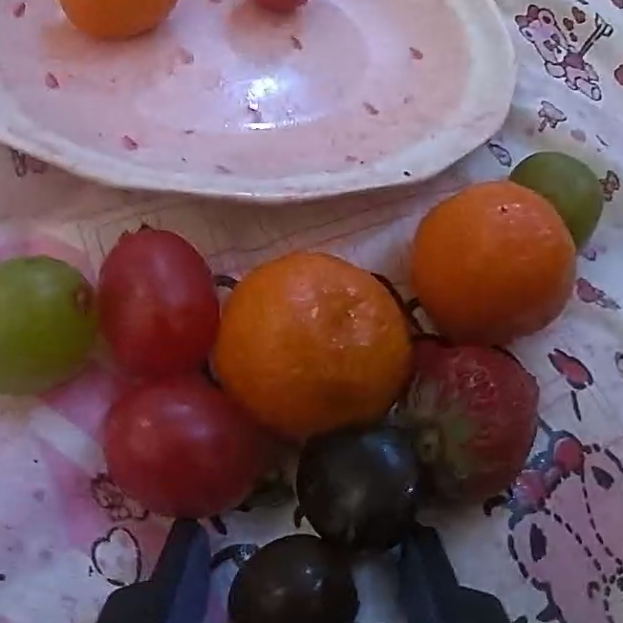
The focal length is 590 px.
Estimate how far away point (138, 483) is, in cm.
11.3
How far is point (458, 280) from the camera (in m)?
0.13
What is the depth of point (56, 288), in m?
0.11
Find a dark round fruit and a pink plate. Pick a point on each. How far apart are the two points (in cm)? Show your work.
Dark round fruit: pixel (295, 591), depth ~ 10.2 cm
Pink plate: pixel (391, 75), depth ~ 18.9 cm
Gap across the image ~ 15.4 cm
Depth gap = 18.9 - 10.2 = 8.7 cm
Distance = sqrt(gap across the image**2 + depth gap**2) = sqrt(15.4**2 + 8.7**2) = 17.7 cm
